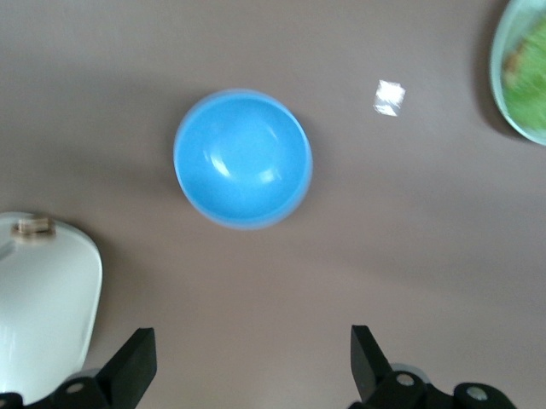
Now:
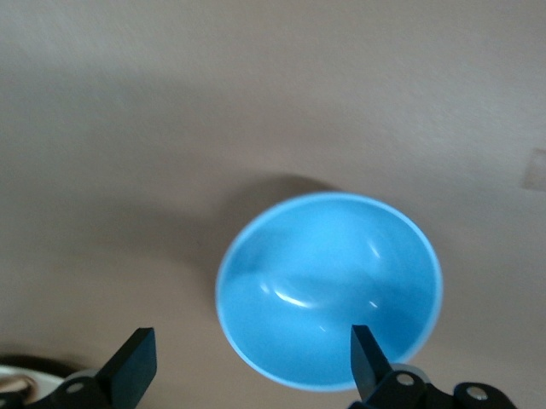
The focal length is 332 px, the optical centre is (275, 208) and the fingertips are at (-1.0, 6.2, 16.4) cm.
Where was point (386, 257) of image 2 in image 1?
[282, 143]
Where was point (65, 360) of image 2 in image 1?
[75, 222]
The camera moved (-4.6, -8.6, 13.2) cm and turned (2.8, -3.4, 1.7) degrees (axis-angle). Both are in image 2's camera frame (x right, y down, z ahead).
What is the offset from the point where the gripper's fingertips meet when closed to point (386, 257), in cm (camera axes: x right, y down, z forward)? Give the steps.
In image 1: (282, 143)
Lens distortion: small
Without the rotation = (282, 143) rotated by (-2.8, 3.4, -1.7) degrees = (300, 159)
Disparity in y = 159 - 257 = -98 px
Pixels from centre = 159 - 208 = -49 px
Depth = (focal length * move down - pixels from centre * move ahead) / disparity = (332 * (-8.6) - (-49) * 13.2) / (-98) = (-2855.2 - (-646.8)) / (-98) = -2208.4 / (-98) = 22.5 cm
Right of the camera = (x - centre x) * depth / focal length = (386 - 275) * 22.5 / 332 = 7.5 cm
Down from the camera = (y - centre y) * depth / focal length = (257 - 208) * 22.5 / 332 = 3.3 cm
Offset = (right, down, depth) - fingertips = (7.5, 3.3, 22.5) - (-1.0, 6.2, 16.4) = (8.5, -2.9, 6.1) cm
Would the fingertips close on that exact spot? no
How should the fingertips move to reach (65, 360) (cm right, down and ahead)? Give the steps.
In image 1: (75, 222)
Lens distortion: small
Without the rotation = (75, 222) rotated by (-2.8, 3.4, -1.7) degrees = (101, 243)
Disparity in y = 243 - 360 = -117 px
Pixels from centre = 243 - 208 = 35 px
Depth = (focal length * move down - pixels from centre * move ahead) / disparity = (332 * (-8.6) - 35 * 13.2) / (-117) = (-2855.2 - 462) / (-117) = -3317.2 / (-117) = 28.4 cm
Right of the camera ~ -18.2 cm
Down from the camera ~ 13.2 cm
Offset = (right, down, depth) - fingertips = (-18.2, 13.2, 28.4) - (-1.0, 6.2, 16.4) = (-17.2, 7.0, 12.0) cm
Would the fingertips close on that exact spot? no
